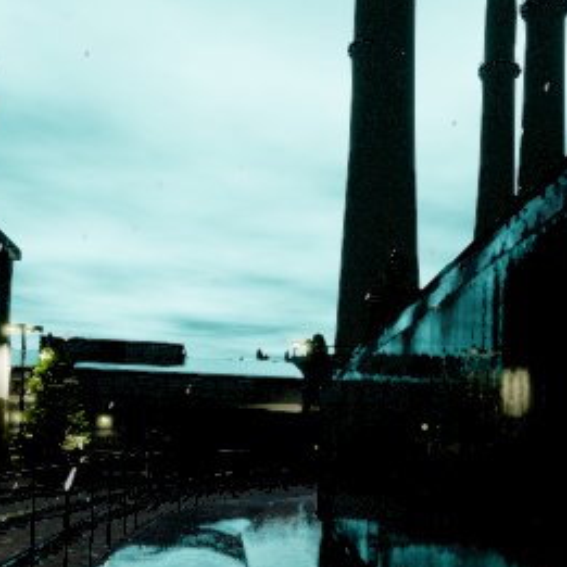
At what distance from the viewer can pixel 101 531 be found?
1787 cm

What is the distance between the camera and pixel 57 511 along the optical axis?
22.1 meters

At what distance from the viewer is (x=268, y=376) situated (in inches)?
2214

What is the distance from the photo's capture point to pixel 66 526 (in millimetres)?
11314

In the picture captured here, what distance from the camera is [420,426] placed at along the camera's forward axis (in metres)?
5.47

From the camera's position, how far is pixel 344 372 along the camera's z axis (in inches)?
419

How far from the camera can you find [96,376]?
55598 mm

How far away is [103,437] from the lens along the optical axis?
54.6 m
